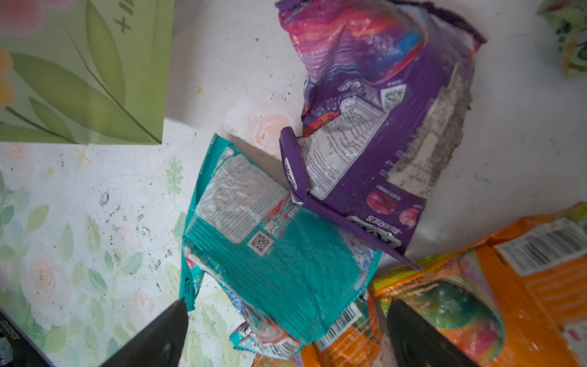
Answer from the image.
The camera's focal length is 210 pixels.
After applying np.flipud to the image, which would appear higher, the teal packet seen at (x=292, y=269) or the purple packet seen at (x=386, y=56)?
the teal packet
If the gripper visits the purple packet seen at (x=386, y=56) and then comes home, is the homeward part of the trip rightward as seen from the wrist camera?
no
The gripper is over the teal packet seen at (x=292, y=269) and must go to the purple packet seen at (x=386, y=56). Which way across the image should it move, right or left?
right
